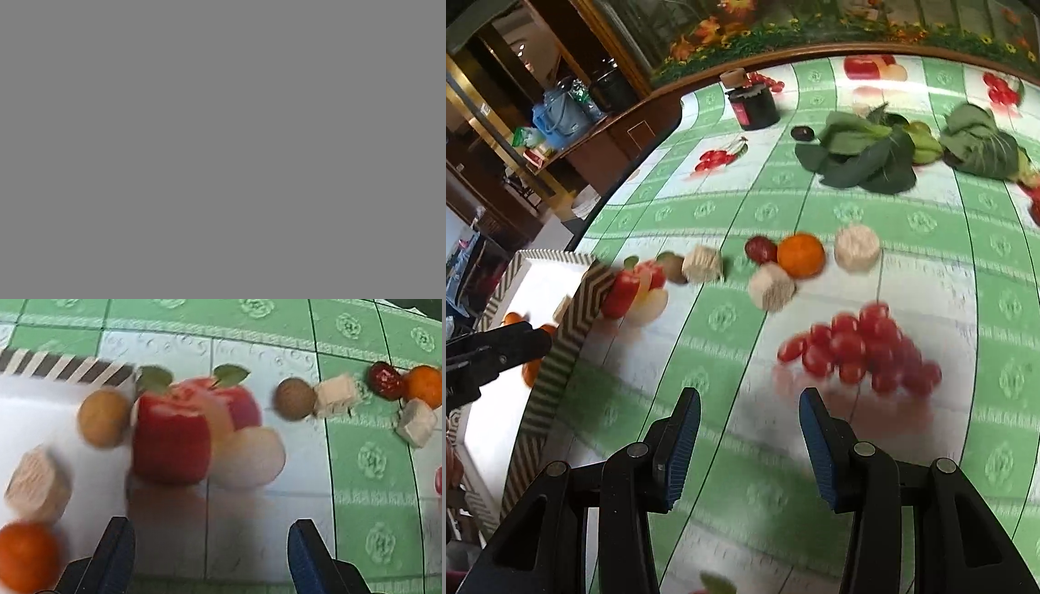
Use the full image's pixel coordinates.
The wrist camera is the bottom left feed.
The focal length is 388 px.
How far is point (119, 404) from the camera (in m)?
0.178
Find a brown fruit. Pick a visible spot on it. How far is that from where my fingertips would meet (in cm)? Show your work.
Where the fingertips would meet: at (209, 538), depth ≈ 13.1 cm
Brown fruit: at (293, 399), depth ≈ 20.1 cm
Forward = object depth - fingertip depth = 20.1 - 13.1 = 7.0 cm
Right of the fingertips ≈ 4.4 cm
Down from the fingertips ≈ -5.5 cm
Straight-line distance = sqrt(forward^2 + right^2 + down^2) = sqrt(7.0^2 + 4.4^2 + (-5.5)^2) = 9.9 cm
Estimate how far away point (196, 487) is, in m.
0.194
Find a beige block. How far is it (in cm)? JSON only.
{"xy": [37, 484], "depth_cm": 15.9}
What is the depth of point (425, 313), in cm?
27.8
